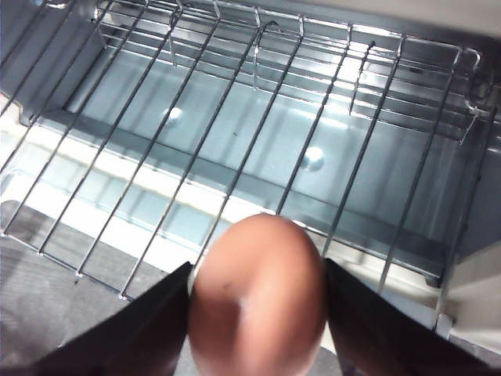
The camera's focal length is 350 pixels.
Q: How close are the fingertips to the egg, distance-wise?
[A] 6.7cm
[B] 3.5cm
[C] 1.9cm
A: B
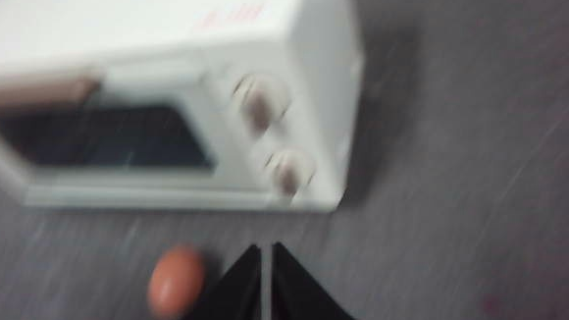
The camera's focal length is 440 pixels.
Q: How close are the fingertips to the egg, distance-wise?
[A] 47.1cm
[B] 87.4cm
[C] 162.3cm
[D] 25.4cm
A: D
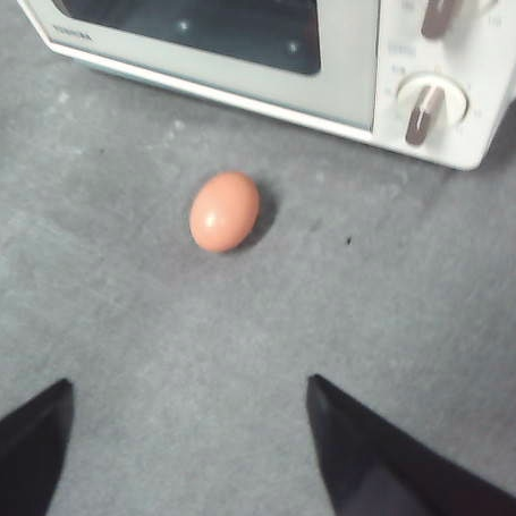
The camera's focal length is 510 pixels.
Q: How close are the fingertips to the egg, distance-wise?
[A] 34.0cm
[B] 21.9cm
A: B
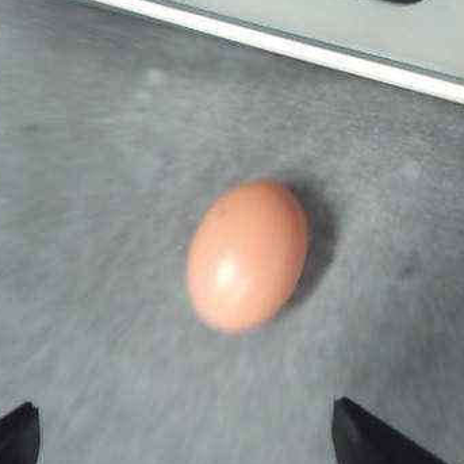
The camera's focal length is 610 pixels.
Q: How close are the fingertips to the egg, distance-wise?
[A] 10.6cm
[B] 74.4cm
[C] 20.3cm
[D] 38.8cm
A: A
